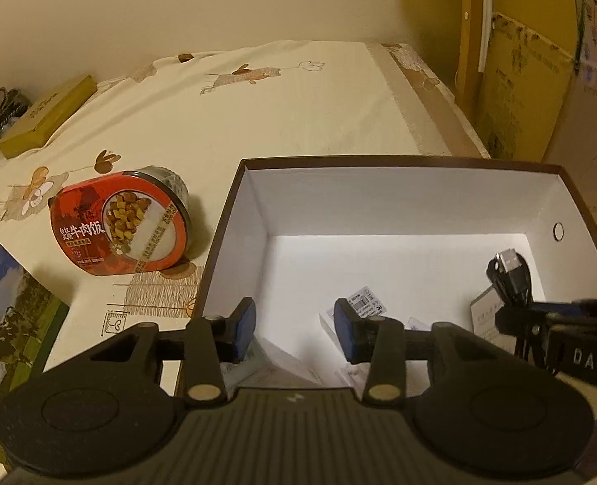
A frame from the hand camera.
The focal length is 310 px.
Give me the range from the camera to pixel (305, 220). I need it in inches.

13.4 inches

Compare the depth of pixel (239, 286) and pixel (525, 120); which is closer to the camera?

Pixel (239, 286)

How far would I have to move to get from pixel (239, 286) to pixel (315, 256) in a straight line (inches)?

4.2 inches

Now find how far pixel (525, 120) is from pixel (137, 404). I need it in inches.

20.0 inches

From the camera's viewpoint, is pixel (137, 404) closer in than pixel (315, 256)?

Yes

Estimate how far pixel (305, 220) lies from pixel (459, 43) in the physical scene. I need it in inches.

32.4 inches

